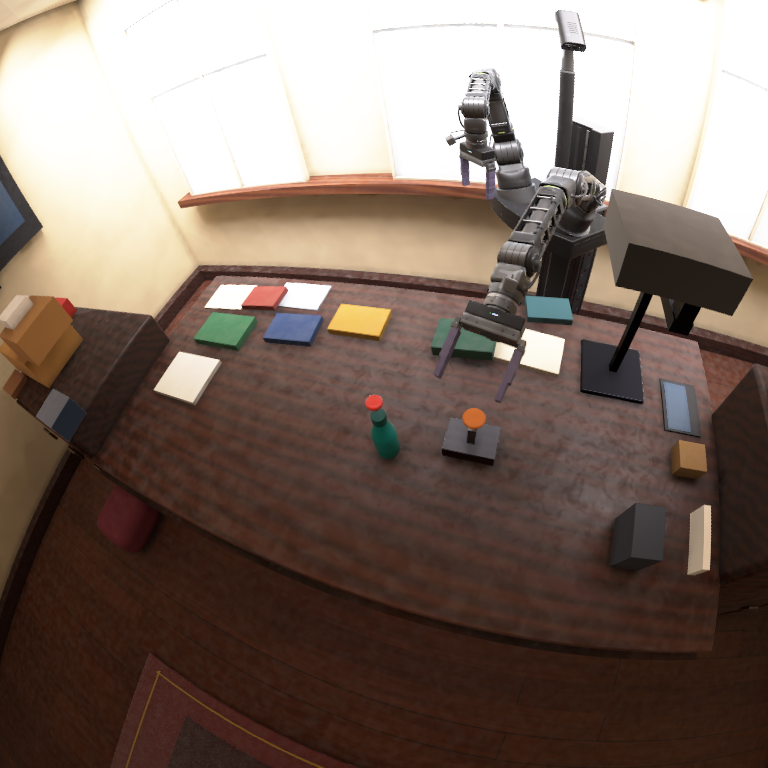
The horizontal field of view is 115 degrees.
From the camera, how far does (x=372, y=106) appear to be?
5.055ft

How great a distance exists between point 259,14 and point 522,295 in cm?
186.5

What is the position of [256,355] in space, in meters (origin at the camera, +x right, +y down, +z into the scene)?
(-0.427, -0.095, 1.228)

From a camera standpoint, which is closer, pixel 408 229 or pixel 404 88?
pixel 404 88

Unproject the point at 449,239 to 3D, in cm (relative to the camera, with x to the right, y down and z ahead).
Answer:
(38.1, -84.0, 209.0)

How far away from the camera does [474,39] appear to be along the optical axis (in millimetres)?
1084

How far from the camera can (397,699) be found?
3.803 ft

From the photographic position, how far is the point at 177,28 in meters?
1.204

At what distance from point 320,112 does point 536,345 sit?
1.629 meters

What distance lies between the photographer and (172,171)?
2.182 metres

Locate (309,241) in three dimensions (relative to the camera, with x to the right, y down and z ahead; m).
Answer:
(-0.506, -0.968, 2.438)

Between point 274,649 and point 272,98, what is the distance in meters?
2.658

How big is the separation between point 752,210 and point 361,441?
2.102 metres

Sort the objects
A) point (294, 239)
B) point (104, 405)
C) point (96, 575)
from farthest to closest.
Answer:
1. point (294, 239)
2. point (96, 575)
3. point (104, 405)

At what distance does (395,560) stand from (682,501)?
73.9 cm

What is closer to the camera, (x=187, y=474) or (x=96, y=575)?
(x=187, y=474)

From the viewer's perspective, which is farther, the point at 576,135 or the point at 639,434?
the point at 576,135

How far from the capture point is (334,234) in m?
2.326

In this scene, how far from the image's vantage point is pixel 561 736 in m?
0.935

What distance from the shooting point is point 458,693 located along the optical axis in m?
1.141

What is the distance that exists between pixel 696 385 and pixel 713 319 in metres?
1.434

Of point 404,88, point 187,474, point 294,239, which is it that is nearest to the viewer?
point 187,474

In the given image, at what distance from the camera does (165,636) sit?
4.517 ft
